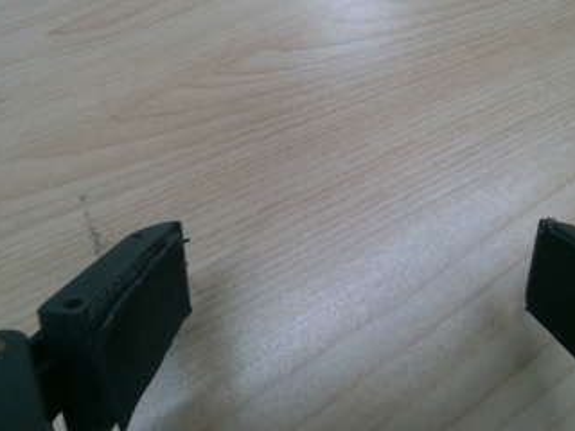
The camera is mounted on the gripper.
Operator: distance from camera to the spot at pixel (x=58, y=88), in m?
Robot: About 0.149 meters from the camera.
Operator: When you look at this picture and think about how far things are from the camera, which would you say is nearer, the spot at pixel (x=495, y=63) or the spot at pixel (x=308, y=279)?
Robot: The spot at pixel (x=308, y=279), I think.
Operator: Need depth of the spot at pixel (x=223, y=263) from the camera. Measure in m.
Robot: Depth: 0.114 meters.
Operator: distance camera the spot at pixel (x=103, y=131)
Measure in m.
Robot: Somewhere near 0.139 meters.
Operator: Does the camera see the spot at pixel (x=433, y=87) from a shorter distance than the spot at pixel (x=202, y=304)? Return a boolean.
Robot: False
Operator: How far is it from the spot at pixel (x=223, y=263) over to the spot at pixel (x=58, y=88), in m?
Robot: It comes to 0.096 meters.
